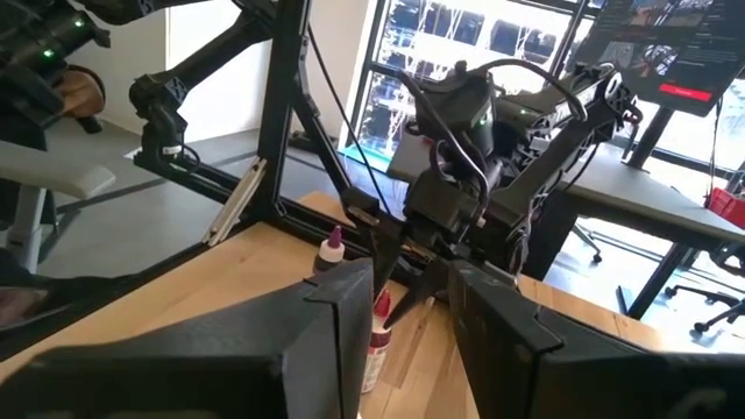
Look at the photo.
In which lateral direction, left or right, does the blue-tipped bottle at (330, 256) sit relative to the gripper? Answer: left
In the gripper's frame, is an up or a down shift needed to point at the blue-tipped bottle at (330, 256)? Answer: down
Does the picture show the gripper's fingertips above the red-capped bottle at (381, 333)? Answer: yes
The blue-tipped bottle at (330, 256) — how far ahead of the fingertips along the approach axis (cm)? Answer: 29.0 centimeters
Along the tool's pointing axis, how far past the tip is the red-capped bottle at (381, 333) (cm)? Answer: 19.2 centimeters
